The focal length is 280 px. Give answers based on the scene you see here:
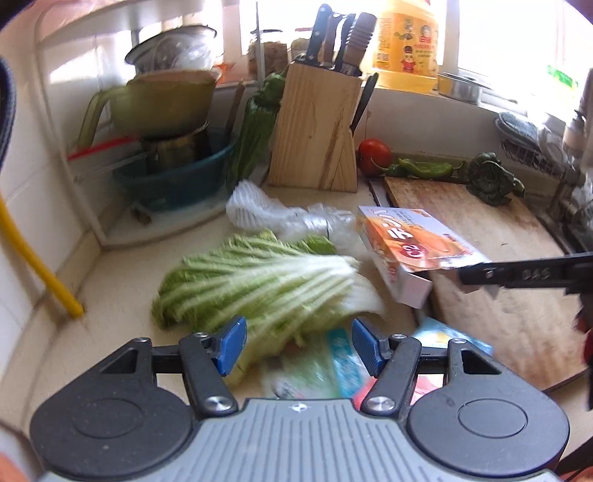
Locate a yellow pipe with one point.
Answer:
[41,270]

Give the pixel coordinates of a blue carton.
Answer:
(444, 337)

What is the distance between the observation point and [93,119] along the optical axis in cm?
25.0

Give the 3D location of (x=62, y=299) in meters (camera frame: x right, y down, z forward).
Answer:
(-0.286, 0.053, 0.241)

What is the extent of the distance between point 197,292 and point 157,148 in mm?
259

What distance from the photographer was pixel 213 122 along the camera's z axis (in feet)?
1.360

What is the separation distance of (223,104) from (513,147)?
0.553 meters

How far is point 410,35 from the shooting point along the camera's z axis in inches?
13.57

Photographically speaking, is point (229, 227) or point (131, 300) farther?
point (229, 227)

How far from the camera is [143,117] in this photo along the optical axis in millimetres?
302

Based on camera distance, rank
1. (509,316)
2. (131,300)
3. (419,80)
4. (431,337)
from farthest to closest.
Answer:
(419,80), (131,300), (509,316), (431,337)

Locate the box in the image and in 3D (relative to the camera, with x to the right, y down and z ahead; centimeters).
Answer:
(410, 248), at (9.6, -0.6, 22.5)

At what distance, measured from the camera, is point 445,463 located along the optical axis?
3.7 centimetres

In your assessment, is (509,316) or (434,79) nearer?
(509,316)

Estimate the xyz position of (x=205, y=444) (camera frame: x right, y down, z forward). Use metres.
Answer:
(-0.019, 0.039, 0.045)

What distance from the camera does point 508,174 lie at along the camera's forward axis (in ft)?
1.141

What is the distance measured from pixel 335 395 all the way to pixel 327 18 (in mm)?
465

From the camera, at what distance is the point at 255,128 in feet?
1.270

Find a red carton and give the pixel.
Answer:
(426,385)

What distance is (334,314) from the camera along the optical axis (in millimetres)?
225

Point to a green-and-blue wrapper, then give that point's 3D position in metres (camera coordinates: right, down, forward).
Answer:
[319, 371], at (0.018, 0.099, 0.222)

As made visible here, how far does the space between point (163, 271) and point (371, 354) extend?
29.8 centimetres

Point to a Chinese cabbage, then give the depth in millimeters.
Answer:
(259, 282), 236 millimeters
